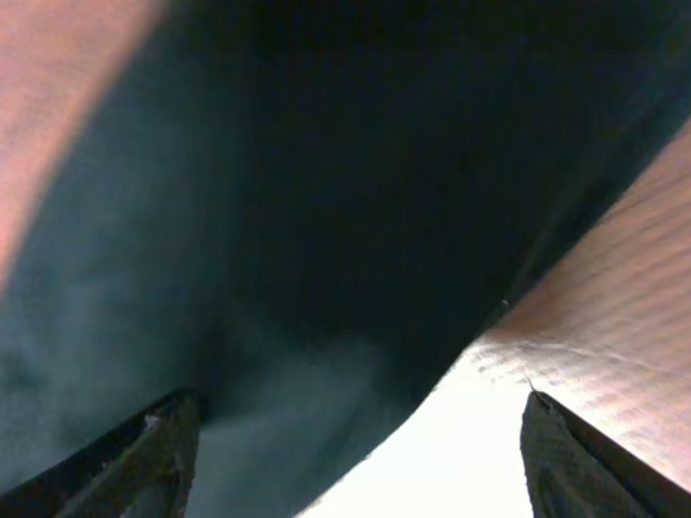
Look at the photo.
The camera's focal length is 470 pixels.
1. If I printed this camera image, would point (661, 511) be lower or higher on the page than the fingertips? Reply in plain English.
Point (661, 511) is lower in the camera image.
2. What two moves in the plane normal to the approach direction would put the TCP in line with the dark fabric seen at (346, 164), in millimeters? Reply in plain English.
Relative to where the gripper currently aims, the dark fabric seen at (346, 164) lies 3 mm to the left and 47 mm up.
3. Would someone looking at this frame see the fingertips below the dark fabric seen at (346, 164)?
Yes.
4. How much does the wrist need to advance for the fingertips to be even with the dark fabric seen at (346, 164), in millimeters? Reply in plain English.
The forward distance from the fingertips along the approach axis to the dark fabric seen at (346, 164) is 31 mm.
